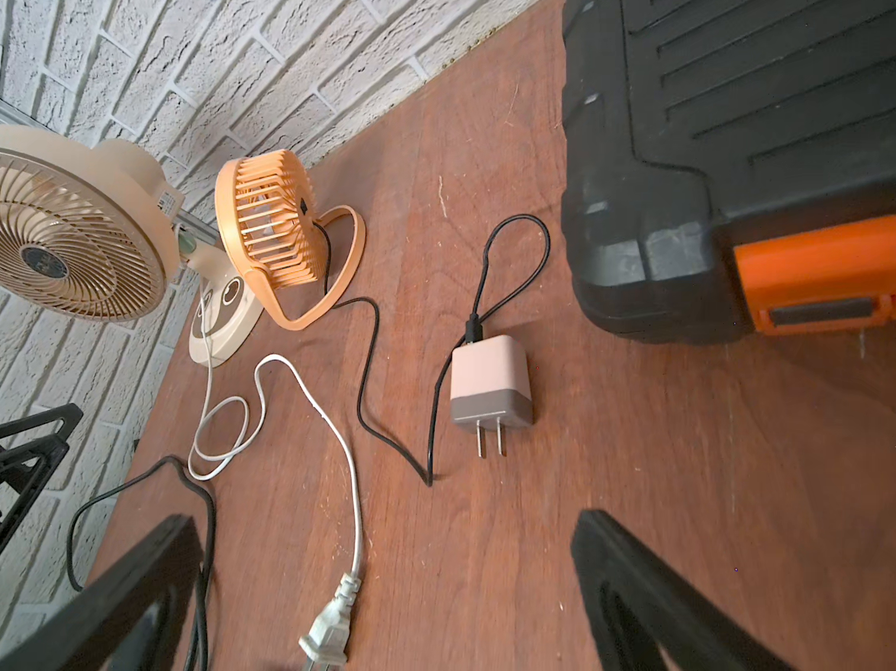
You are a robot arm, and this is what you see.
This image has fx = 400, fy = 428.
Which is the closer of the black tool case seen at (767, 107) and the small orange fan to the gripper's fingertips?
the black tool case
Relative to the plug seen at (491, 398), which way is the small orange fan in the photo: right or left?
left
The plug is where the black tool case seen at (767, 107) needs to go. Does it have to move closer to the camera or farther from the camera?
farther
